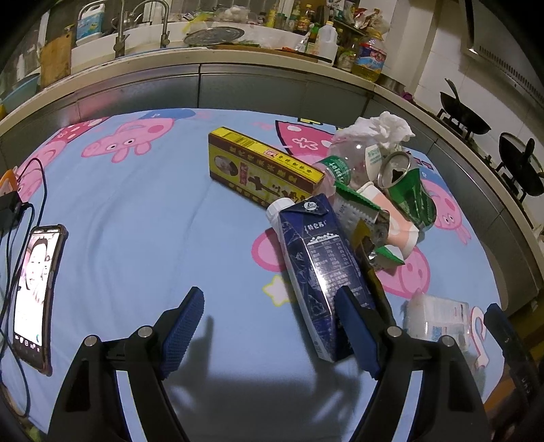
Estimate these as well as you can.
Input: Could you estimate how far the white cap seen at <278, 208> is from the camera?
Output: 6.7 inches.
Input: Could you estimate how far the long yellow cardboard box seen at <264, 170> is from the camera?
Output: 7.2 inches.
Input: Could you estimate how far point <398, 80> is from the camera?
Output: 33.4 inches.
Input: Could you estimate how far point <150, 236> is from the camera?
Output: 6.9 inches.
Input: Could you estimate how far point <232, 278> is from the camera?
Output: 6.7 inches.
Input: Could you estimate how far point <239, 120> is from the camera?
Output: 13.8 inches.
